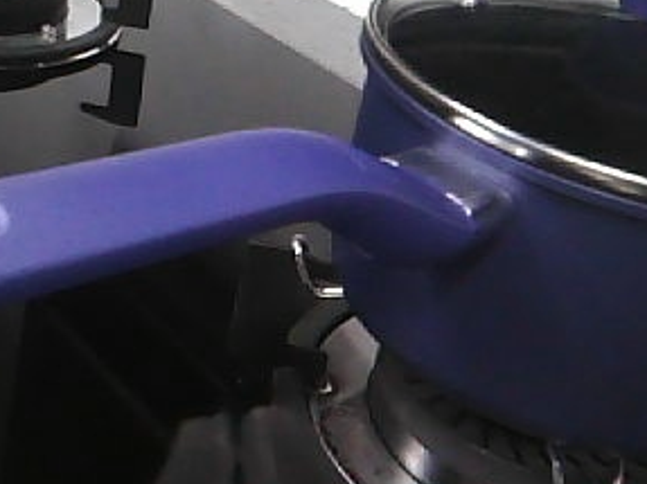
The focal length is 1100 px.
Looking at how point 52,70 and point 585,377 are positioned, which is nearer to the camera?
point 585,377

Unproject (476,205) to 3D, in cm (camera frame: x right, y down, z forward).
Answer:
(4.0, -1.0, 29.2)

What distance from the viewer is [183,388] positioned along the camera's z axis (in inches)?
15.76

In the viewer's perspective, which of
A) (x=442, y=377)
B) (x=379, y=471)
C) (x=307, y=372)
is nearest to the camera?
(x=442, y=377)

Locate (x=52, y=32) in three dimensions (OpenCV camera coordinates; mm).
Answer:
(-157, -122, 630)

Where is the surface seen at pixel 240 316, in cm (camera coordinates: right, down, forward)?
(-3.2, 2.9, 42.6)

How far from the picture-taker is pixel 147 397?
39.2cm

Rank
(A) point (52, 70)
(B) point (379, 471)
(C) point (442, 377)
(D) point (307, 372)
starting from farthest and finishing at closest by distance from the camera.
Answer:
1. (A) point (52, 70)
2. (D) point (307, 372)
3. (B) point (379, 471)
4. (C) point (442, 377)

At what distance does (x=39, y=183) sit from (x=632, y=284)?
157mm

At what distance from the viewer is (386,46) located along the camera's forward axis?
0.325 m

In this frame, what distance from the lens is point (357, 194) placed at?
253 millimetres

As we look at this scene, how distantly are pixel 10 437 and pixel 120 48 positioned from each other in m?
0.349

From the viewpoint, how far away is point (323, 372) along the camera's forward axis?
41.9cm

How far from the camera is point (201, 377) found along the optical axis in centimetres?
40.8

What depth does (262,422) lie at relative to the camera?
111 mm

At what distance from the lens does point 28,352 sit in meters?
0.405

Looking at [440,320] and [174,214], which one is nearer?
[174,214]

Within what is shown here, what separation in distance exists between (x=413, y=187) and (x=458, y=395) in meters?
0.088

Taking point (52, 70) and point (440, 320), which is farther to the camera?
point (52, 70)

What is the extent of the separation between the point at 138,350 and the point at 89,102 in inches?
8.66

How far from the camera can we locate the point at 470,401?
0.332 m

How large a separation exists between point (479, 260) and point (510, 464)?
0.077 metres

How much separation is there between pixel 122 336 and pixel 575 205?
0.656 ft
